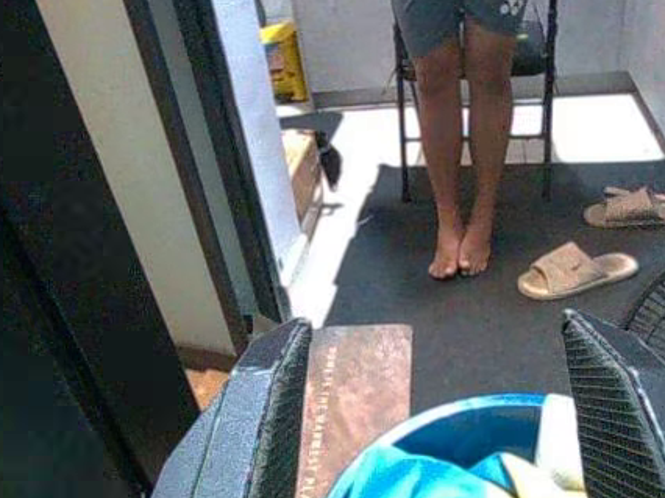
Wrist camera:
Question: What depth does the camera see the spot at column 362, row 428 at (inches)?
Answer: about 44.6in

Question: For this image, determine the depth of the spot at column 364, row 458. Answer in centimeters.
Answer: about 48.1cm

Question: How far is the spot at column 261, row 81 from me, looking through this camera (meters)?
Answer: about 1.309m

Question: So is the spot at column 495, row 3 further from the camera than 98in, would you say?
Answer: no

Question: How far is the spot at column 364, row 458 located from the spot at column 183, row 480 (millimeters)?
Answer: about 428mm

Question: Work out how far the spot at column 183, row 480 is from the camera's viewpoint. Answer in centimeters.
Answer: about 7.6cm

